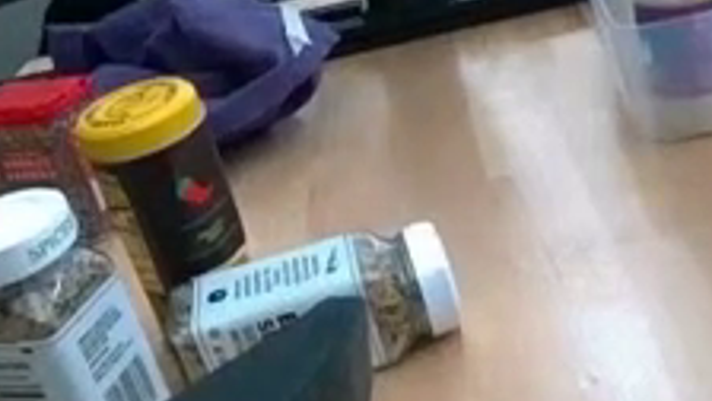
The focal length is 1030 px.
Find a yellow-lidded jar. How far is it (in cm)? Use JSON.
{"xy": [141, 132], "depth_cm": 39.6}
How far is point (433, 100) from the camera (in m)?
0.648
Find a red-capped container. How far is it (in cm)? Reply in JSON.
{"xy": [14, 122], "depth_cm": 53.6}
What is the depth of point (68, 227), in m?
0.343
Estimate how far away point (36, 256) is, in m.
0.331
